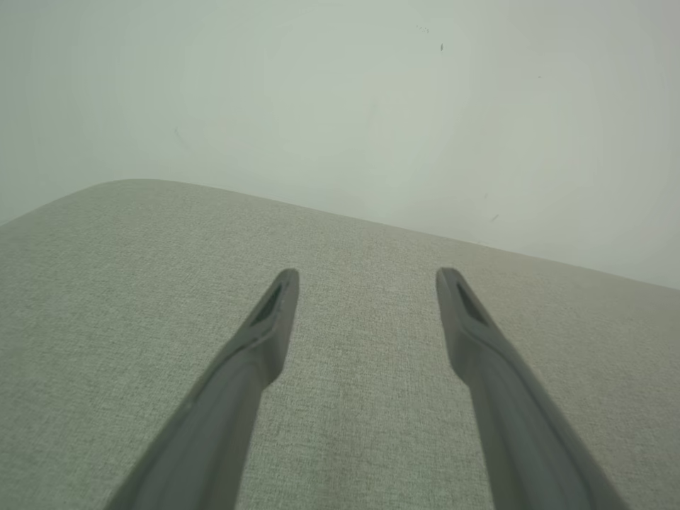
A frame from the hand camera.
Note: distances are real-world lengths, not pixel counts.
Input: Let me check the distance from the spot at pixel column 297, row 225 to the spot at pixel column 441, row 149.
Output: around 33.0 centimeters
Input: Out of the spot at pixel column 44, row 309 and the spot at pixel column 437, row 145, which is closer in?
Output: the spot at pixel column 44, row 309
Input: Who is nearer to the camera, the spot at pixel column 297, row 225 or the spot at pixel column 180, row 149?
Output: the spot at pixel column 297, row 225
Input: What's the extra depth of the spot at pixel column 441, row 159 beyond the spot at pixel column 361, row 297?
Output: around 30.5 centimeters
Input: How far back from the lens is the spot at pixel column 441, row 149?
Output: around 60.1 centimeters
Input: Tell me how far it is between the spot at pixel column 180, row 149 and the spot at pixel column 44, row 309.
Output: around 46.5 centimeters
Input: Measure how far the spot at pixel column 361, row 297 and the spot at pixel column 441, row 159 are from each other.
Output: around 40.5 centimeters
